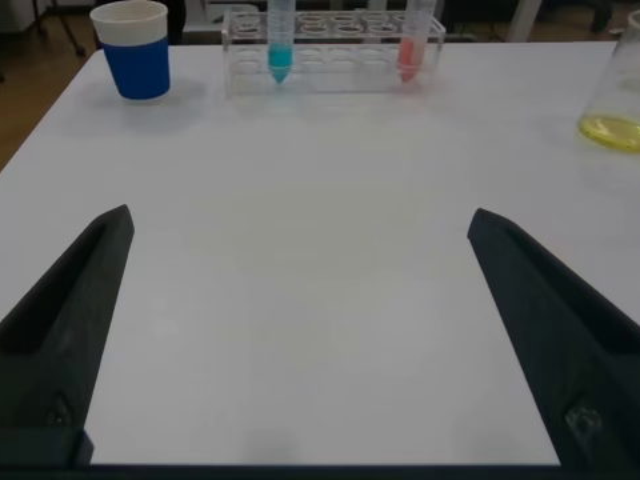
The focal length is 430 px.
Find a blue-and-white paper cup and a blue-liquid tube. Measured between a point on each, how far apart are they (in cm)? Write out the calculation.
Blue-and-white paper cup: at (134, 67), depth ≈ 44.8 cm
Blue-liquid tube: at (284, 40), depth ≈ 45.9 cm
Offset in the image plane ≈ 16.1 cm
Depth offset = 45.9 − 44.8 = 1.1 cm
Straight-line distance = √(offset in the image plane² + depth offset²) = √(16.1² + 1.1²) = 16.1 cm
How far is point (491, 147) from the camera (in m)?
0.420
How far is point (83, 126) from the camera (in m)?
0.450
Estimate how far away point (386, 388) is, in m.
0.240
